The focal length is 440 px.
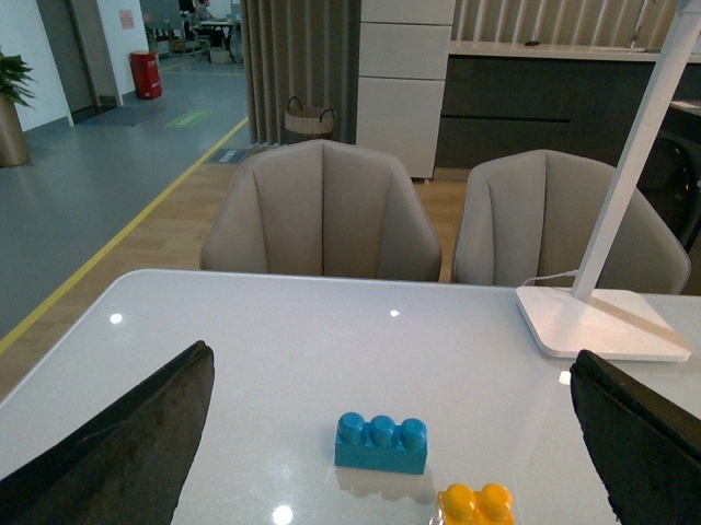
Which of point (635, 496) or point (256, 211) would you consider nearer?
point (635, 496)

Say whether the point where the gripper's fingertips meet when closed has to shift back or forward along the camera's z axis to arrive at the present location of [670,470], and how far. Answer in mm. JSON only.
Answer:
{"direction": "back", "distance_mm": 30}

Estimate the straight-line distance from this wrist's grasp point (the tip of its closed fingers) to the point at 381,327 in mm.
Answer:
603

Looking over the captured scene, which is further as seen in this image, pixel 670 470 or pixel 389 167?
pixel 389 167

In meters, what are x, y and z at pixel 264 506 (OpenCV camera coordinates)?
(-0.086, 0.240, 0.435)

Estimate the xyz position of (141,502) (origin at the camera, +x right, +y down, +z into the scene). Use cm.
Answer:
(-3.5, 4.0, 7.3)

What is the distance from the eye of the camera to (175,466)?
3.29 inches

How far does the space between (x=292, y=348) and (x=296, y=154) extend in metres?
0.43

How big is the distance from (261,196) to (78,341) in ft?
1.41

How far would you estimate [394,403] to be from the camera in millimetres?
556

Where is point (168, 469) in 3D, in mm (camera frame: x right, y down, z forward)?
(-34, 38, 80)

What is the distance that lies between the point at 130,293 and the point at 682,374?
2.888ft

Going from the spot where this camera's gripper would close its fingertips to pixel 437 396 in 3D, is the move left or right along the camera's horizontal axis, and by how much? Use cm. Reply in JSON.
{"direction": "right", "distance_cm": 10.6}

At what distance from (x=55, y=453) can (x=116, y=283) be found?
0.81 m

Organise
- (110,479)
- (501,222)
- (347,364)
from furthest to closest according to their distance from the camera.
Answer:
(501,222) > (347,364) > (110,479)

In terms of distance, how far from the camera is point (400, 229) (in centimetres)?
89.9

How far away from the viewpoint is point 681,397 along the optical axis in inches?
23.08

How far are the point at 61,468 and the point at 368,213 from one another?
873mm

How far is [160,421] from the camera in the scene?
0.08 meters

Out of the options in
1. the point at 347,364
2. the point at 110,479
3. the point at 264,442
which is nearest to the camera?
the point at 110,479

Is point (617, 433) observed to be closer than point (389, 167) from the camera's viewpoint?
Yes

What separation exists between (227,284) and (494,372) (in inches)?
18.87

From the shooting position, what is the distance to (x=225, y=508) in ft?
1.42

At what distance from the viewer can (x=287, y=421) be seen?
52.6 cm

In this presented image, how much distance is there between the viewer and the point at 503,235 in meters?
0.89

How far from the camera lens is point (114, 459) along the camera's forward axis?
0.07 metres

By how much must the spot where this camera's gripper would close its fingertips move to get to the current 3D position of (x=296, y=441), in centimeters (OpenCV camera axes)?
(-7.1, 17.9, 40.1)
